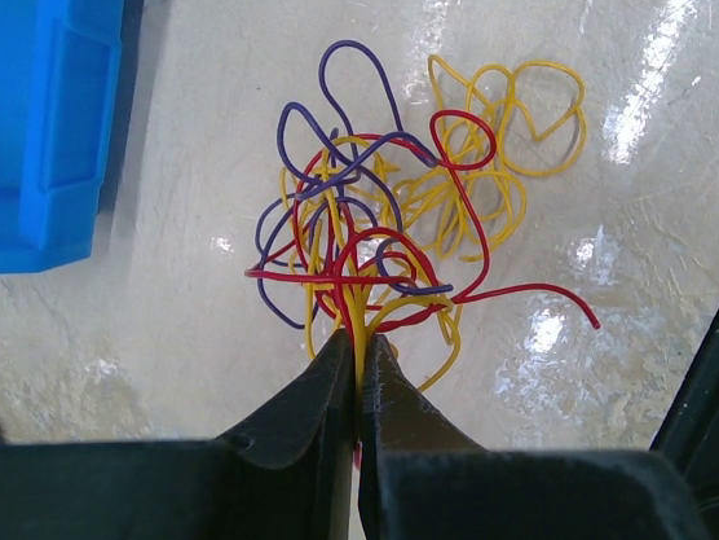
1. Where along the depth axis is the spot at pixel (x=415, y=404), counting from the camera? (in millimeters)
91
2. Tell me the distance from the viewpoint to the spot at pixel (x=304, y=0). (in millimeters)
234
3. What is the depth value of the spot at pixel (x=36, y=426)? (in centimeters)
34.8
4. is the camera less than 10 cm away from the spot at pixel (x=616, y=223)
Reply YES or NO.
NO
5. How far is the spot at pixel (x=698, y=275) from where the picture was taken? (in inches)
8.6
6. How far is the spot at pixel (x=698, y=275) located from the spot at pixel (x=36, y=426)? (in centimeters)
40.4
